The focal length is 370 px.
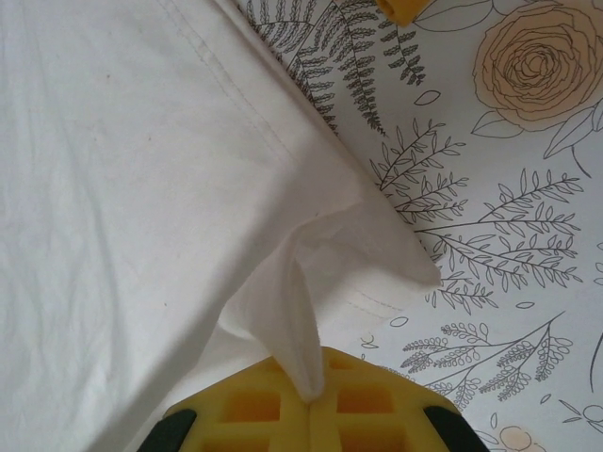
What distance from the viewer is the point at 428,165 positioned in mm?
139

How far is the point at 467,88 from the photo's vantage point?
0.129 metres

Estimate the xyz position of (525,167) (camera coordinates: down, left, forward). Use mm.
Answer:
(-20, -76, 126)

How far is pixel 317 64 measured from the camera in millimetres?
151

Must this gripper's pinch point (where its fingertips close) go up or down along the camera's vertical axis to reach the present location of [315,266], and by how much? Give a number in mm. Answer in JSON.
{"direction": "up", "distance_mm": 19}

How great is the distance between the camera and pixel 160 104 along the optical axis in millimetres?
189

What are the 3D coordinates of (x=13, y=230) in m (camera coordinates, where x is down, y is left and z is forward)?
(0.003, 0.210, 0.263)

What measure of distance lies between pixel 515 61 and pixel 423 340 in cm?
10.8

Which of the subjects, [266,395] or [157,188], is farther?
[157,188]

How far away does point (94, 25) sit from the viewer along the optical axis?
200 mm

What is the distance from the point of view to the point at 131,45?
0.191m

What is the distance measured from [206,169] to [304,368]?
0.130 metres

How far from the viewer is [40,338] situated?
0.270 metres

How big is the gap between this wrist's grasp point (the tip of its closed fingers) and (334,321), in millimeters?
67

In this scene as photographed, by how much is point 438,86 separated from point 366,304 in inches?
3.49

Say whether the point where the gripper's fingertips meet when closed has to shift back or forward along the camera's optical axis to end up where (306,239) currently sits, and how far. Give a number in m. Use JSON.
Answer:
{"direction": "forward", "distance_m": 0.061}

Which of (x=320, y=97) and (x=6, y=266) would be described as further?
(x=6, y=266)

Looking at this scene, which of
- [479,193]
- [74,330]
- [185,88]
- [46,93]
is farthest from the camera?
[74,330]

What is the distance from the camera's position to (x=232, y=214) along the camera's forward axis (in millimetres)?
179

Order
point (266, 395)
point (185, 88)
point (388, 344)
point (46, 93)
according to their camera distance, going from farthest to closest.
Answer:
point (46, 93), point (185, 88), point (388, 344), point (266, 395)

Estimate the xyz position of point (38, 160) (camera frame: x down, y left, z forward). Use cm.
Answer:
(-4.3, 17.5, 23.9)

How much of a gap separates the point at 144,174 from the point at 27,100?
10.9 centimetres

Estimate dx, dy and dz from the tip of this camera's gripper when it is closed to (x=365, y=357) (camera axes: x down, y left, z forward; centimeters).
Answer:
(2.3, -2.6, 6.9)

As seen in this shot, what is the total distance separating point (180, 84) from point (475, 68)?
134mm

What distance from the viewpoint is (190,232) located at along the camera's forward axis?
192mm

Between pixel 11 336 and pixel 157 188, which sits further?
pixel 11 336

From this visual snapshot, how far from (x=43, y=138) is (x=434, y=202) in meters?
0.240
